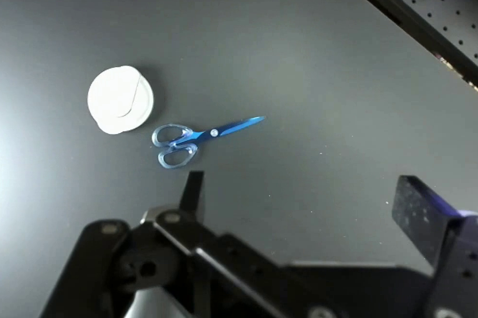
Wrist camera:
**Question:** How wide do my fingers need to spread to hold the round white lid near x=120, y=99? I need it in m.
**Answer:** Probably around 0.089 meters.

